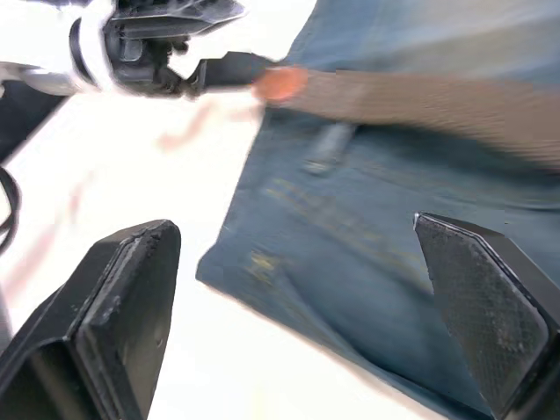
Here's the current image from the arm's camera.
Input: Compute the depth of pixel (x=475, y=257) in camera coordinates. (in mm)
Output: ~71 millimetres
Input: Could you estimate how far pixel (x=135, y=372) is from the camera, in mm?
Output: ~66 millimetres
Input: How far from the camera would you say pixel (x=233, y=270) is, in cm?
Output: ~21.6 centimetres
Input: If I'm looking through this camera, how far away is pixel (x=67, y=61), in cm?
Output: ~22.6 centimetres
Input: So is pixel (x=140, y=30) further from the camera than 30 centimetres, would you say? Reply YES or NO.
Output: NO
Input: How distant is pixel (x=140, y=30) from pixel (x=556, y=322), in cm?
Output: ~22.0 centimetres
